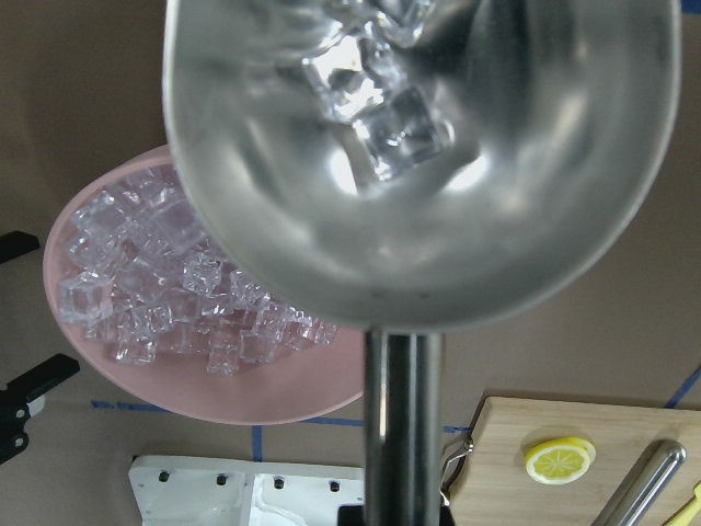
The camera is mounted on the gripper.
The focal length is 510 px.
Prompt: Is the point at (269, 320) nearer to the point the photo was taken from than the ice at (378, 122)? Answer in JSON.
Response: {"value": false}

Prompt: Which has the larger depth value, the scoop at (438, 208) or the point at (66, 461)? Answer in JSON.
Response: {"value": "point at (66, 461)"}

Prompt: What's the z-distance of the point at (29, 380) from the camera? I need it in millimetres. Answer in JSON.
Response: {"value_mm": 318}

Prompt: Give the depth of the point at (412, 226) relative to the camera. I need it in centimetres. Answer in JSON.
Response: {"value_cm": 13.8}

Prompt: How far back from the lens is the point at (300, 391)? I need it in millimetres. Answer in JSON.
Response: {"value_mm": 353}

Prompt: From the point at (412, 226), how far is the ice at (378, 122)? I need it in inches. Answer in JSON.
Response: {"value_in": 1.2}

